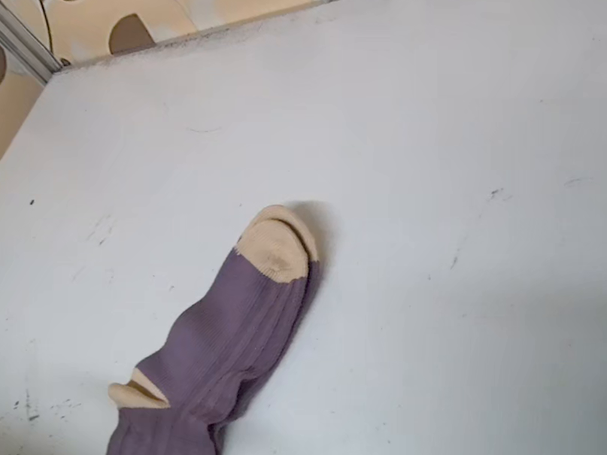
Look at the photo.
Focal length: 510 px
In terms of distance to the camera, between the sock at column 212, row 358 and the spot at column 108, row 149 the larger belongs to the spot at column 108, row 149.
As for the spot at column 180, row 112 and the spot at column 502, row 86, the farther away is the spot at column 180, row 112.
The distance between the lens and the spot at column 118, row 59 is seven hundred eleven millimetres.
